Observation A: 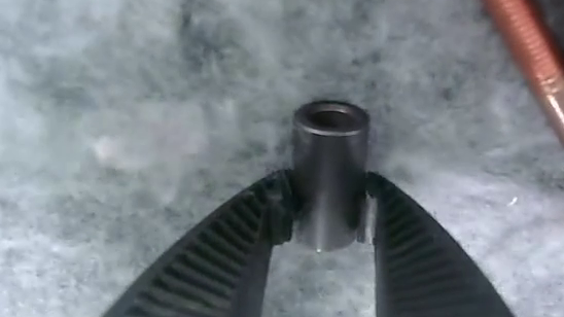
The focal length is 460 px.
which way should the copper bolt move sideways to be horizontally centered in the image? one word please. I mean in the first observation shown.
left
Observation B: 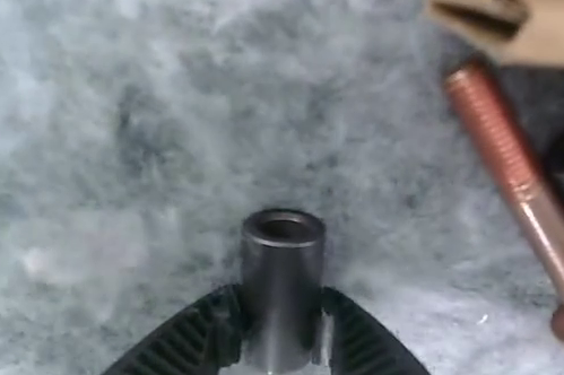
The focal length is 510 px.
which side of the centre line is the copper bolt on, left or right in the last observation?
right
